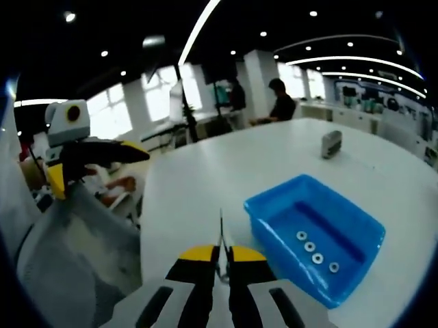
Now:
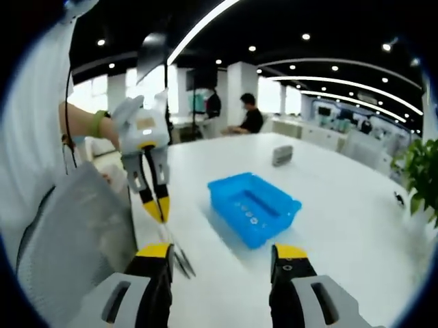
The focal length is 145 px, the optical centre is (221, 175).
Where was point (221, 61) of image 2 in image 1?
[235, 52]
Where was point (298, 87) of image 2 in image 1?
[318, 69]
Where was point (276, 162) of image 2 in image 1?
[327, 154]
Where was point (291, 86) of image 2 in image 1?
[311, 69]
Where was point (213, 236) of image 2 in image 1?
hidden
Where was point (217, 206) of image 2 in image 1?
[261, 238]
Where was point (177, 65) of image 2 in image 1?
[191, 62]
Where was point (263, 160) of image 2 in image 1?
[306, 151]
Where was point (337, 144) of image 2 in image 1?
[369, 126]
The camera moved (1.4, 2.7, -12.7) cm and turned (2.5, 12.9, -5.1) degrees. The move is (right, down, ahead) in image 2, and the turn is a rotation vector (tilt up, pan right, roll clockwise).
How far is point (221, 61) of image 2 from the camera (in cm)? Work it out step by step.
Same point in image 1: (235, 52)
Lens distortion: too large to triangulate
Estimated depth ≈ 345.1 cm
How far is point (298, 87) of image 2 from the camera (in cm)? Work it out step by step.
Same point in image 1: (318, 69)
Lens distortion: too large to triangulate
Estimated depth ≈ 517.4 cm
